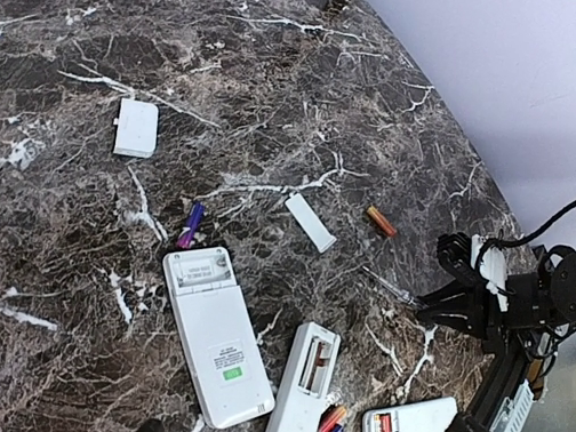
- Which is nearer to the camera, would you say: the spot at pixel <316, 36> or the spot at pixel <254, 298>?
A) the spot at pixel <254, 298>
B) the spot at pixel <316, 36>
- A
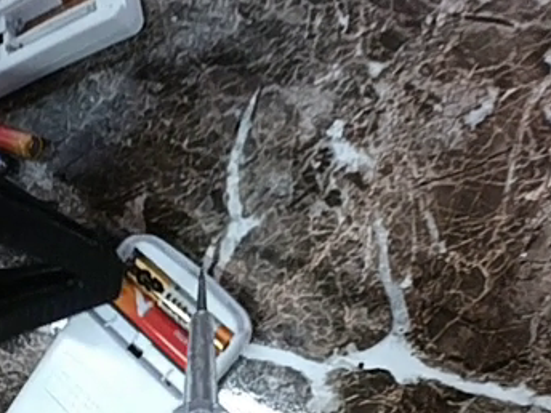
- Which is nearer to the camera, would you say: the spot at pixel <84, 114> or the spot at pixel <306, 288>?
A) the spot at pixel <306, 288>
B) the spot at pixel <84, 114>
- A
